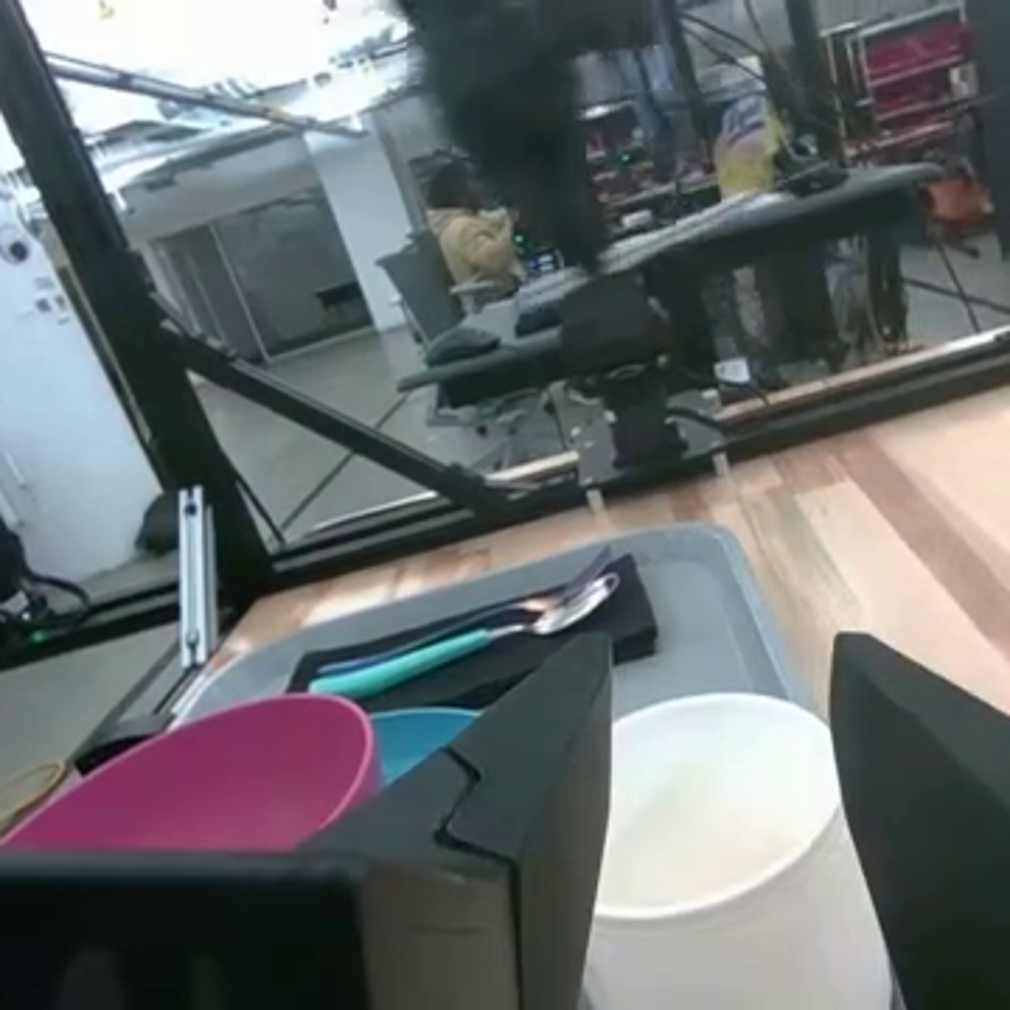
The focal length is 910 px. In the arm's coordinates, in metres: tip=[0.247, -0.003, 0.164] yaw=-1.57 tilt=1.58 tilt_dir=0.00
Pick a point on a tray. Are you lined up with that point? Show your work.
Tray: pixel (722, 655)
Spot straight below the gripper: below the image
Offset right in the image ≈ -0.007 m
Offset up in the image ≈ 0.332 m
Image right, in the arm's axes = (cos(yaw), sin(yaw)) = (cos(-1.57), sin(-1.57)) = (0.001, -1.000)
Image up, in the arm's axes = (-sin(yaw), cos(yaw)) = (1.000, 0.001)
Move = offset right × image right + offset up × image up = -0.007 × (0.001, -1.000) + 0.332 × (1.000, 0.001) = (0.332, 0.007) m
Goal = tip + move = (0.247, -0.003) + (0.332, 0.007) = (0.579, 0.004) m
Length of the move = √(0.332² + 0.007²) = 0.332 m
Lined up (within 0.02 m)? 0.332 ≥ 0.02, so no
